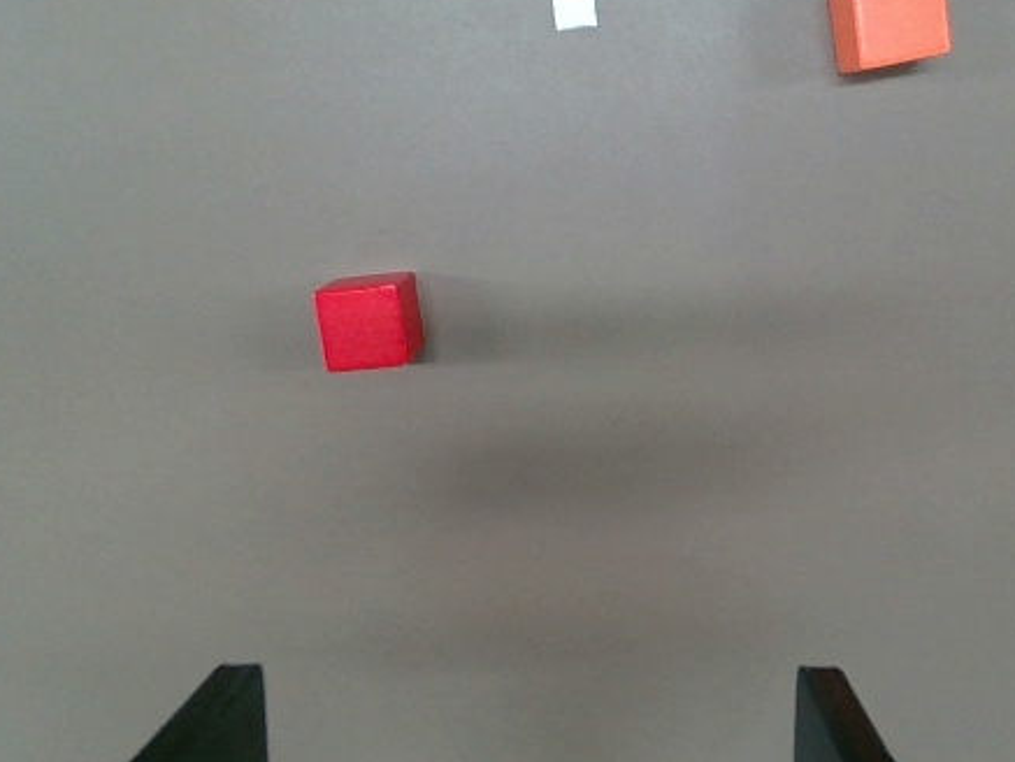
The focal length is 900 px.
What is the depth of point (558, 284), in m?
0.557
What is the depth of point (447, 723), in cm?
63.8
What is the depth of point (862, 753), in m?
0.120
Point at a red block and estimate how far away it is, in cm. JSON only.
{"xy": [368, 314], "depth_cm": 51.0}
